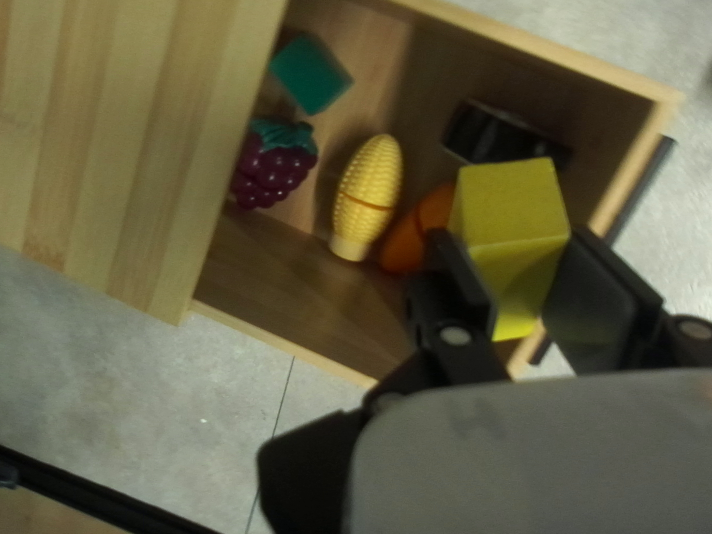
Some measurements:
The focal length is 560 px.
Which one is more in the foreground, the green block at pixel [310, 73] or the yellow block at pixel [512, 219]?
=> The yellow block.
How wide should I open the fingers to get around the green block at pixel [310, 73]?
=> 4.0 cm.
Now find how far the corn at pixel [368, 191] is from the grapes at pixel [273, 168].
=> 5.7 cm.
